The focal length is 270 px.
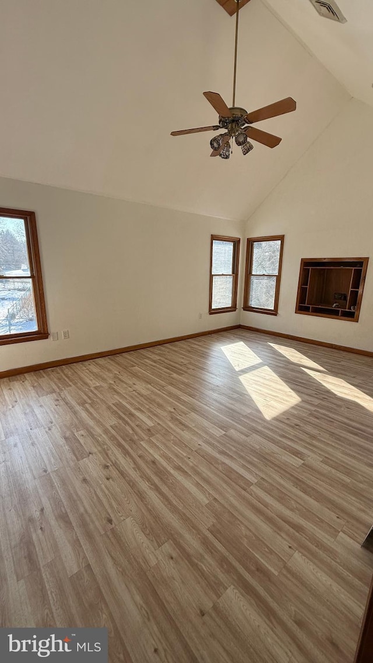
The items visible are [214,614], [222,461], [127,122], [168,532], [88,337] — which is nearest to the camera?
[214,614]

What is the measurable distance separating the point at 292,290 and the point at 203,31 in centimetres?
412

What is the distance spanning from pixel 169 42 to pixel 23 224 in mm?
2600

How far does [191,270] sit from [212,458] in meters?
4.03

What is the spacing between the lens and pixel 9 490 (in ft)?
6.03

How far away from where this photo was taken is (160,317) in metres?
5.19

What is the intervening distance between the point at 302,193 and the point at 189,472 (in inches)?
211

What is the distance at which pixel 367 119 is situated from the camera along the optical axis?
425cm

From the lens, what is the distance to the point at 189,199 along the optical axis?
16.1 feet

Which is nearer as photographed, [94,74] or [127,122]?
[94,74]

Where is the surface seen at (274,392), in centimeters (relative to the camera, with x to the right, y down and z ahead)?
(106, 74, 327)

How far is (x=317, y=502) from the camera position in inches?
68.5

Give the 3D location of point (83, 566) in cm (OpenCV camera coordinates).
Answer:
(-52, 118, 136)

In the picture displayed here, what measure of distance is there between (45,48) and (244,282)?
16.9ft

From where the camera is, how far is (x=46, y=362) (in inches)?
158

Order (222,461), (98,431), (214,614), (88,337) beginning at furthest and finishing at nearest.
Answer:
(88,337) > (98,431) > (222,461) > (214,614)

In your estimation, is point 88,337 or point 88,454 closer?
point 88,454

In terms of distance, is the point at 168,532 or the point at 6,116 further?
the point at 6,116

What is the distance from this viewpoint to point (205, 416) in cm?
272

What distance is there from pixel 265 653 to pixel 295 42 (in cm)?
515

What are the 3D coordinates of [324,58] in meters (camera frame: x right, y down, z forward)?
(1.68, -3.32, 3.29)

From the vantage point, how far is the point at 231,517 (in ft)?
5.34

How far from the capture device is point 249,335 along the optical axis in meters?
6.12
